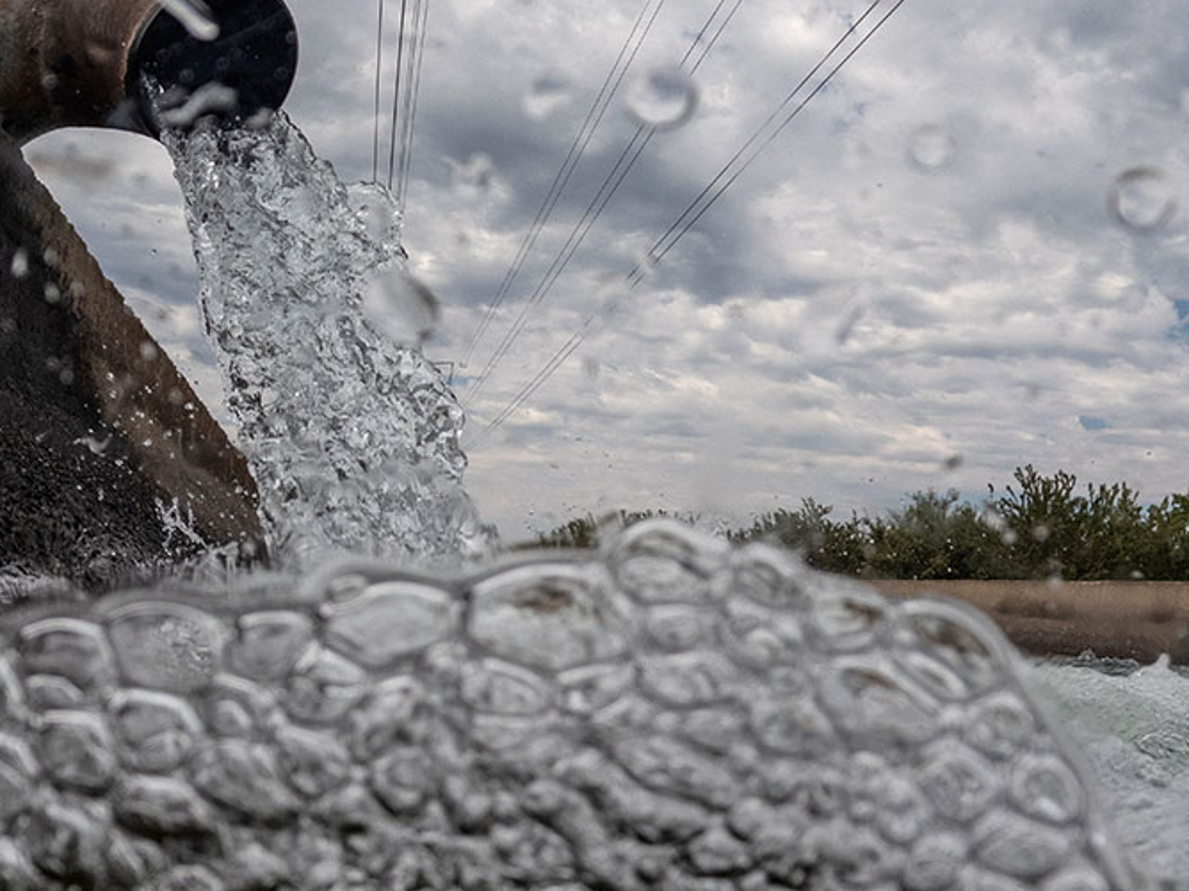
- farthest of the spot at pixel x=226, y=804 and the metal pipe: the metal pipe
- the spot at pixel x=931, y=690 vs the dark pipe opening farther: the dark pipe opening
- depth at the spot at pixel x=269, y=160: 3.37 metres
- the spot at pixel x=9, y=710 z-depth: 1.20 metres
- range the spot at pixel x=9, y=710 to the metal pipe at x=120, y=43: 2.31 metres
